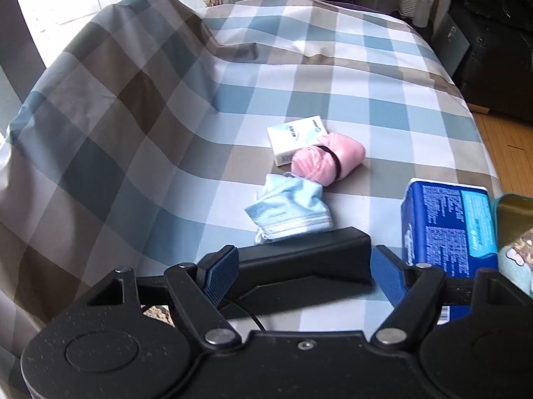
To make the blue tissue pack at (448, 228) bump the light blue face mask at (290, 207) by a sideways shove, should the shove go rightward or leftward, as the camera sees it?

Leftward.

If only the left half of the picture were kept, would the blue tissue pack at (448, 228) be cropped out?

Yes.

